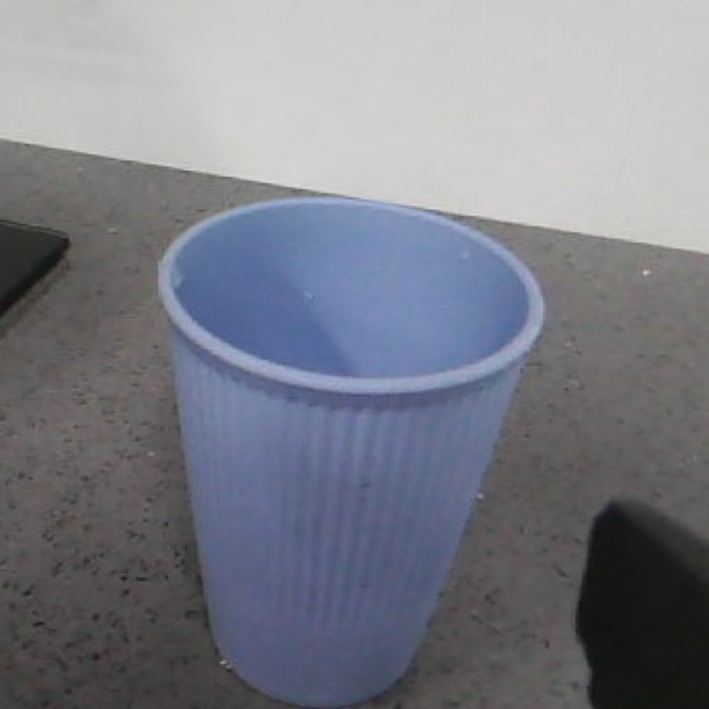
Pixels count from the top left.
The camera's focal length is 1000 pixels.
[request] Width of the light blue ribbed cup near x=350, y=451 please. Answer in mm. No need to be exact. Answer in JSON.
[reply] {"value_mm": 69}
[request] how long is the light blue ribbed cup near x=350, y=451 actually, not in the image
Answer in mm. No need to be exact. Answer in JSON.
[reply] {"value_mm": 117}
